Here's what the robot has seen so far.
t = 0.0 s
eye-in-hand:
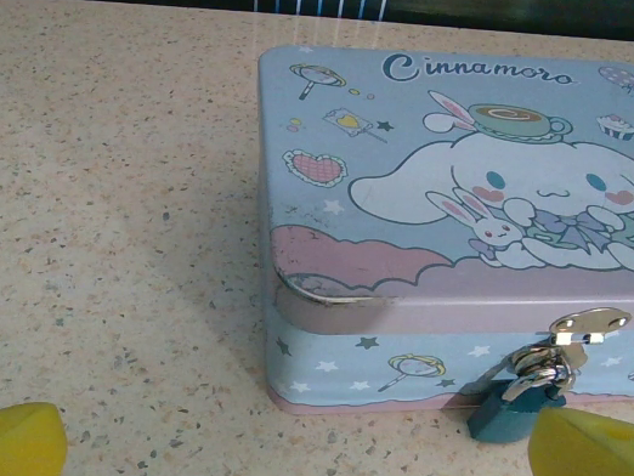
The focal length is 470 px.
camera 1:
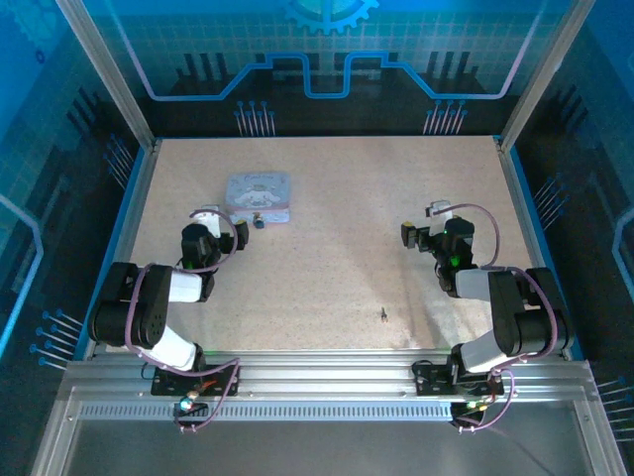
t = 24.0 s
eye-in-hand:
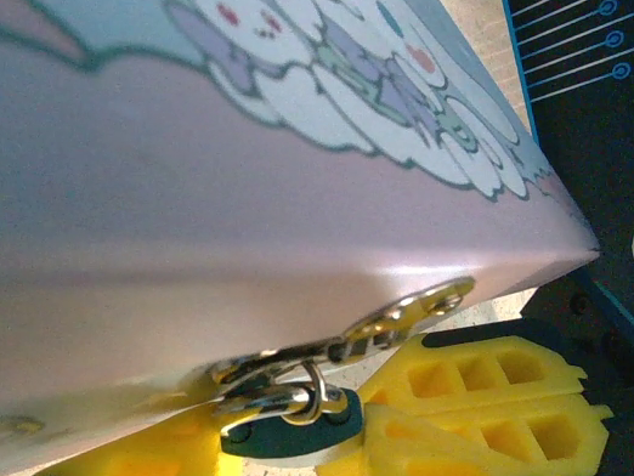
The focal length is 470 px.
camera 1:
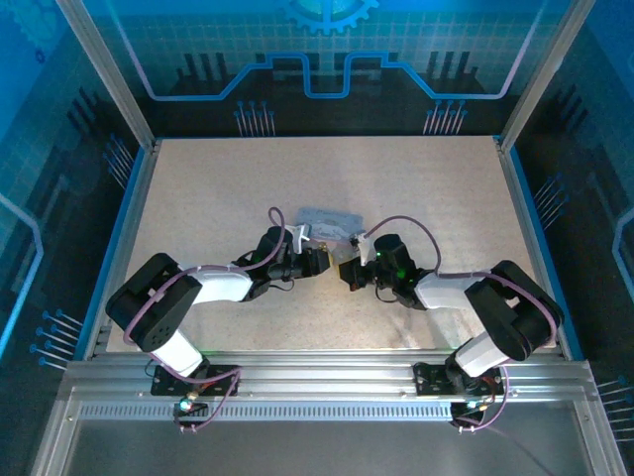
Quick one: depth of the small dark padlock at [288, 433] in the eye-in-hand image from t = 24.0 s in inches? approx. 3.1 in
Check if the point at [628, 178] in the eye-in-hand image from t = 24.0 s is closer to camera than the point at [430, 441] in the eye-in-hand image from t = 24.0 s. no
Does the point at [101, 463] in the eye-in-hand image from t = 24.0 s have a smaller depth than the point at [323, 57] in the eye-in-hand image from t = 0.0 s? yes
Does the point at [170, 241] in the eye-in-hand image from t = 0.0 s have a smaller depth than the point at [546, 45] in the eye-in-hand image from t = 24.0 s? yes
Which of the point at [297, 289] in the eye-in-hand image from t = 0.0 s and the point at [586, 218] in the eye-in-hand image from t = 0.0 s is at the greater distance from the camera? the point at [586, 218] in the eye-in-hand image from t = 0.0 s
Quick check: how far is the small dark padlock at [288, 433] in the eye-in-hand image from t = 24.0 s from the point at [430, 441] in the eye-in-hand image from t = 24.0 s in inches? approx. 0.9 in
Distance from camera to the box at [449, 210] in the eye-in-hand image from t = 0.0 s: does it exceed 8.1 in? no
